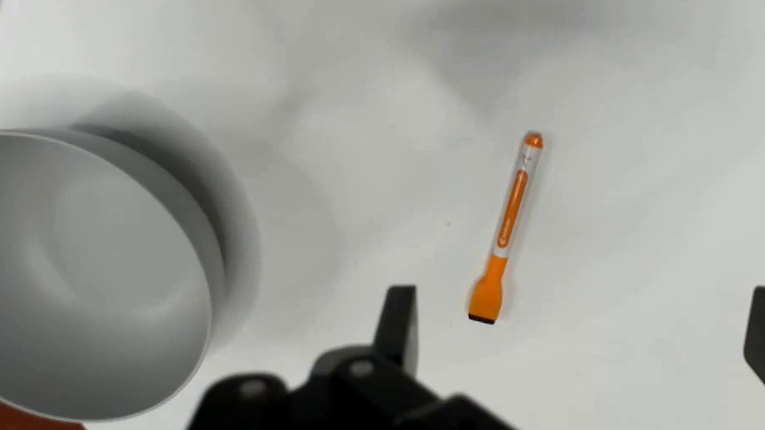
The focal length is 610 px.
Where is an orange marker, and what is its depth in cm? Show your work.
Pixel: (484, 307)
Edges: (480, 321), (530, 131)
Size in pixels = sqrt((530 - 480)^2 + (321 - 131)^2) = 196 px
True size: about 12.2 cm
Depth = focal length * true size / size in pixels = 610 * 12.2 / 196 = 38.0 cm
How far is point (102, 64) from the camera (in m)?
0.338
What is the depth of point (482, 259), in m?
0.380
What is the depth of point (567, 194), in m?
0.362
